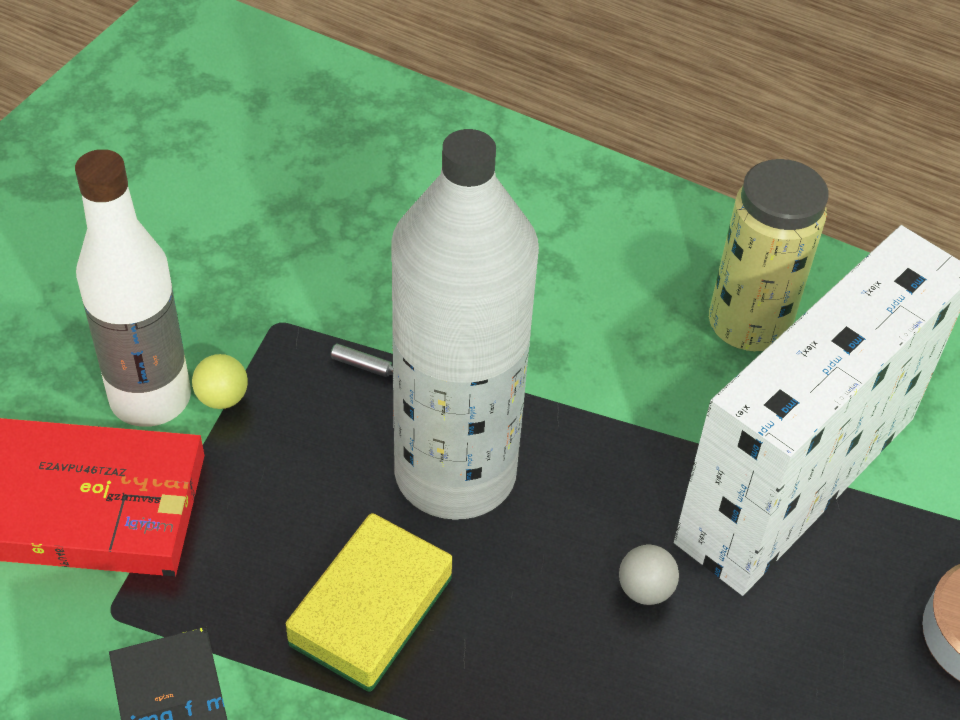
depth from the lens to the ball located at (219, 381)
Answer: about 106.8 cm
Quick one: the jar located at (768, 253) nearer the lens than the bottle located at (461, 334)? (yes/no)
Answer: no
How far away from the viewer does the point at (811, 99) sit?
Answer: about 269.6 cm
